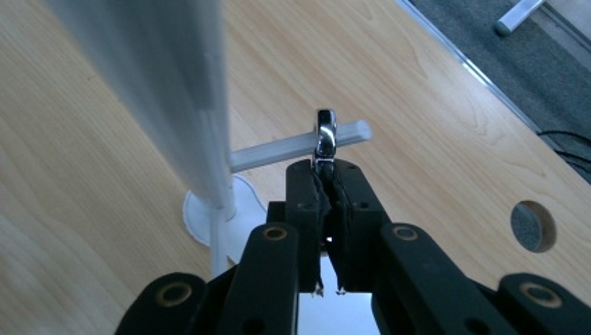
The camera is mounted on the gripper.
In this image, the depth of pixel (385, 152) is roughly 28.1 centimetres.
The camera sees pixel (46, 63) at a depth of 25.1 centimetres.
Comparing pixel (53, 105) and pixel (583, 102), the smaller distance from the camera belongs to pixel (53, 105).
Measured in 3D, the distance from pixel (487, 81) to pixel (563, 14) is 52.0 centimetres.
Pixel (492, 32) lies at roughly 119.3 centimetres from the camera.
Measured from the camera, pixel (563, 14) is 125.4 centimetres away.
